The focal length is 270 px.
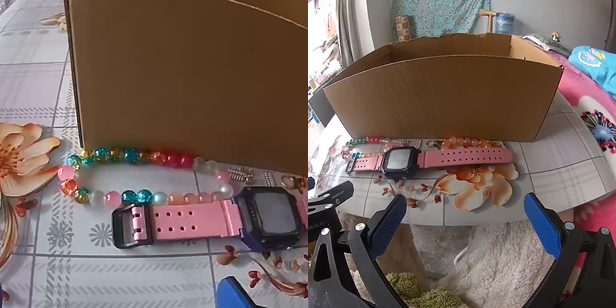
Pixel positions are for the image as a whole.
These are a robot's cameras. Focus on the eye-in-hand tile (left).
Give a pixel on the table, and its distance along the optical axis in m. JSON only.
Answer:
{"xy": [29, 99], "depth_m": 0.205}

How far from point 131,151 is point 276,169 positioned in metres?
0.115

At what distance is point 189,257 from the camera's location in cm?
14.1

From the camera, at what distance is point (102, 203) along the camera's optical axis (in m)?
0.154

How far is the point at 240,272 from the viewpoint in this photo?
140 millimetres

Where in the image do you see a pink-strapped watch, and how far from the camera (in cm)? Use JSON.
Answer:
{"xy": [240, 215], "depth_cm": 15.1}

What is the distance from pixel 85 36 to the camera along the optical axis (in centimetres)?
12.8

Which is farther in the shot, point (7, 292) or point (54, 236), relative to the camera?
point (54, 236)

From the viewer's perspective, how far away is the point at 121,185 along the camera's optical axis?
0.540 feet

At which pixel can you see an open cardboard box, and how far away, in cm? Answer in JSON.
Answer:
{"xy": [236, 73], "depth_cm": 14.2}

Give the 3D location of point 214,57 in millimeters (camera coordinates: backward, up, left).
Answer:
(-137, 54, -34)

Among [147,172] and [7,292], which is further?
[147,172]

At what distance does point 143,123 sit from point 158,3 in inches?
2.90

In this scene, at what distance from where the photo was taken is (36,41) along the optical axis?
0.276 metres

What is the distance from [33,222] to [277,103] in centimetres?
16.4

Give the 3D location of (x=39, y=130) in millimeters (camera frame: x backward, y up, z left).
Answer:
(-184, 20, 83)

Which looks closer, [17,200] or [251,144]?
[17,200]

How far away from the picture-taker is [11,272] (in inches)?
4.56

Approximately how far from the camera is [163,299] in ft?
0.405

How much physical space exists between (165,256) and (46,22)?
33.9cm
